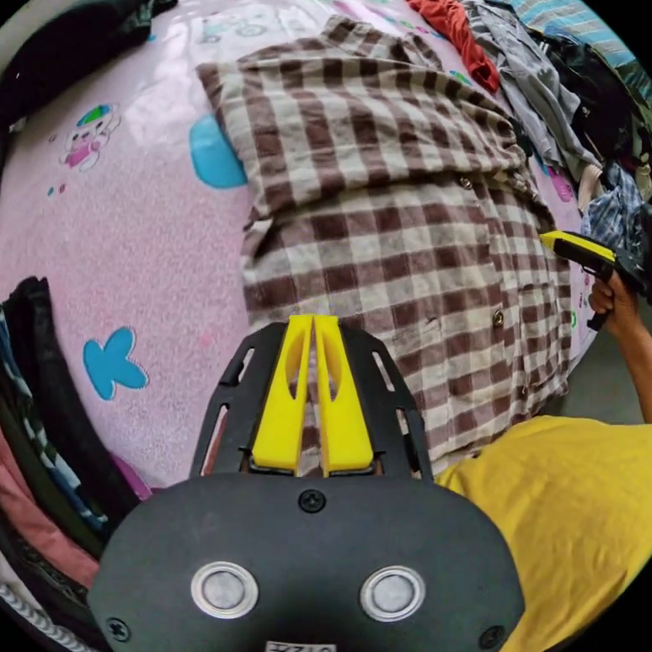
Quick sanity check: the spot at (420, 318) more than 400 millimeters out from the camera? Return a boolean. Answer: false
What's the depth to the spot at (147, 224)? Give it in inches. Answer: 8.8
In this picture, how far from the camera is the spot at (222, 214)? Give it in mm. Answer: 245
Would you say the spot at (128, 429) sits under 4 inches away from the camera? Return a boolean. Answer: false
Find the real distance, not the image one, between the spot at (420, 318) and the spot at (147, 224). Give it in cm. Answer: 36.9
